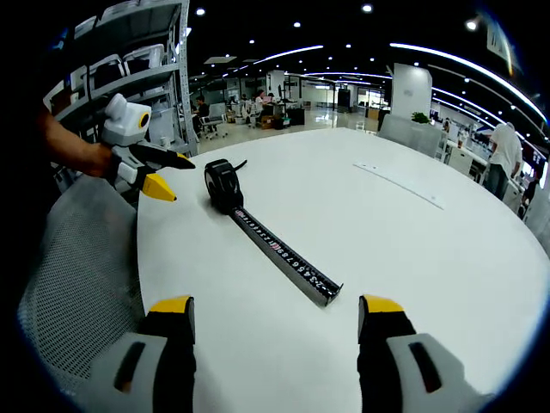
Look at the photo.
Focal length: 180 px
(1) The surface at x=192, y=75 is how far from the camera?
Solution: About 4465 millimetres.
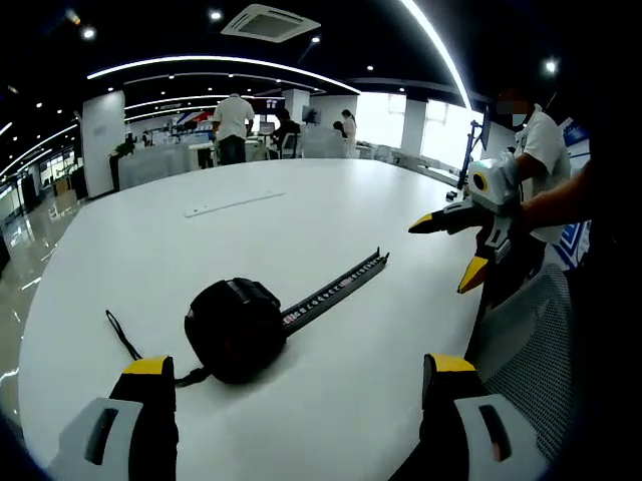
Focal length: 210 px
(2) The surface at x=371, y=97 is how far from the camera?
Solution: About 4352 millimetres.
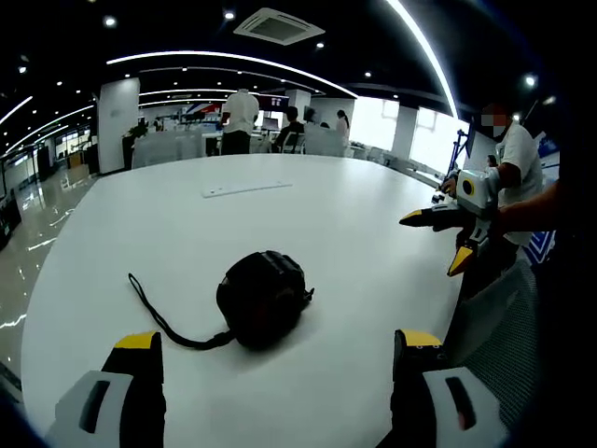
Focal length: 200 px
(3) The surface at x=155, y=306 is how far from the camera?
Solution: About 195 millimetres.
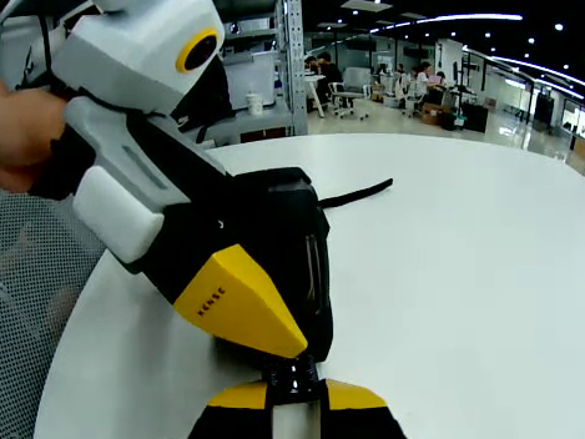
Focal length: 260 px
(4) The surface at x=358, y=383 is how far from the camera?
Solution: About 115 millimetres.
